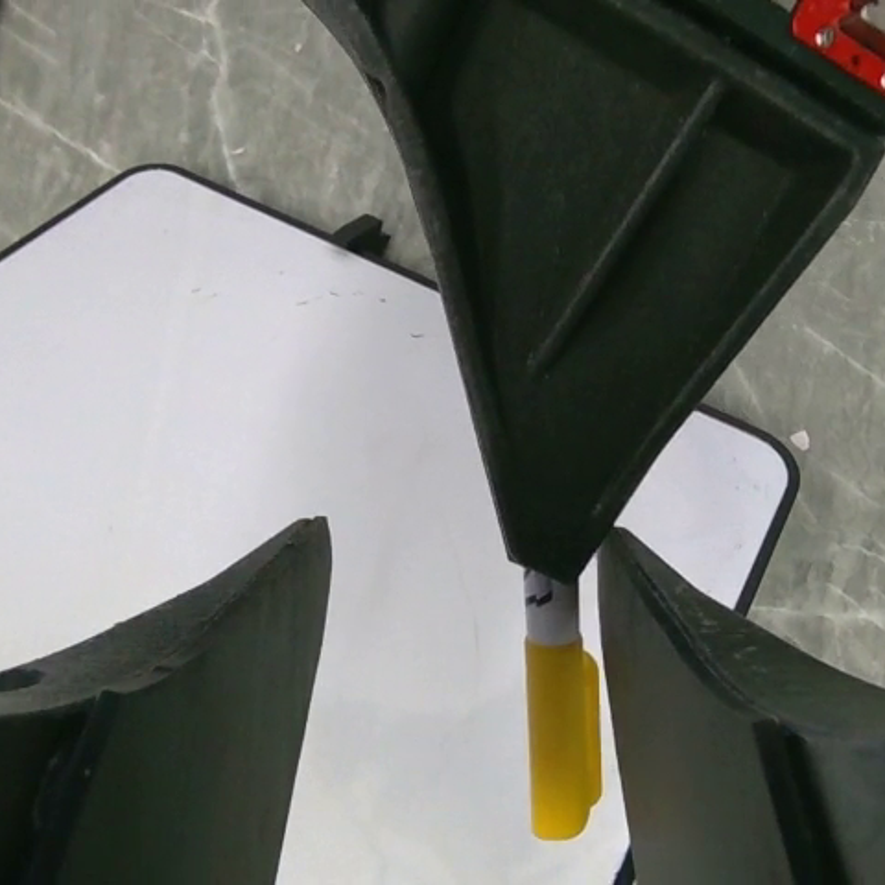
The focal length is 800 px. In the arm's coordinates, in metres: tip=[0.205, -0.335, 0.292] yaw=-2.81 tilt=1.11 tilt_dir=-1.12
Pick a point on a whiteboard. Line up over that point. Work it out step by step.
Whiteboard: at (174, 386)
Spot straight below the gripper: (608, 589)
Error right in the image ≈ -0.193 m
Error up in the image ≈ 0.091 m
Image right, in the arm's axes = (cos(yaw), sin(yaw)) = (cos(-2.81), sin(-2.81)) = (-0.946, -0.326)
Image up, in the arm's axes = (-sin(yaw), cos(yaw)) = (0.326, -0.946)
Move = error right * image right + error up * image up = -0.193 * (-0.946, -0.326) + 0.091 * (0.326, -0.946) = (0.212, -0.023) m
Target = tip + move = (0.205, -0.335) + (0.212, -0.023) = (0.417, -0.358) m
Length of the move = sqrt(0.212^2 + (-0.023)^2) = 0.213 m
Lined up before moving (within 0.02 m)? 0.213 >= 0.02, so no
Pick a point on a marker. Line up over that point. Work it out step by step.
Marker: at (559, 668)
Spot straight below the gripper: (608, 589)
Error right in the image ≈ 0.017 m (measured in the arm's xy plane; from this camera angle, the point appears left of the landing spot)
Error up in the image ≈ -0.023 m
Image right, in the arm's axes = (cos(yaw), sin(yaw)) = (cos(-2.81), sin(-2.81)) = (-0.946, -0.326)
Image up, in the arm's axes = (-sin(yaw), cos(yaw)) = (0.326, -0.946)
Move = error right * image right + error up * image up = 0.017 * (-0.946, -0.326) + (-0.023) * (0.326, -0.946) = (-0.024, 0.016) m
Target = tip + move = (0.205, -0.335) + (-0.024, 0.016) = (0.181, -0.319) m
Length of the move = sqrt((-0.024)^2 + 0.016^2) = 0.029 m
Lined up before moving (within 0.02 m)? 0.029 >= 0.02, so no
